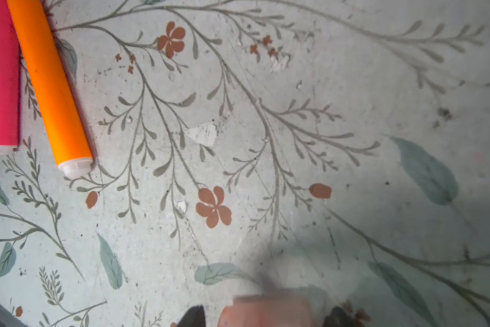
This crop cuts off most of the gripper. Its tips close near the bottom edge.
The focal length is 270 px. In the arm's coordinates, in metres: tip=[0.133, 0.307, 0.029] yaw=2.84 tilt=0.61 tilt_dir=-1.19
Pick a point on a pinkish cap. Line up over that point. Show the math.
Pinkish cap: pixel (264, 325)
Where the gripper would land: (276, 306)
Offset right in the image: about -0.003 m
Offset up in the image: about -0.006 m
Image right, in the arm's axes = (cos(yaw), sin(yaw)) = (cos(2.84), sin(2.84)) = (-0.955, 0.297)
Image up, in the arm's axes = (-sin(yaw), cos(yaw)) = (-0.297, -0.955)
Move = offset right * image right + offset up * image up = -0.003 * (-0.955, 0.297) + (-0.006) * (-0.297, -0.955) = (0.005, 0.005) m
New position = tip + move = (0.133, 0.307) + (0.005, 0.005) = (0.138, 0.312) m
Distance to move = sqrt(0.005^2 + 0.005^2) = 0.007 m
Lined up before moving (within 0.02 m)? 0.007 < 0.02, so yes
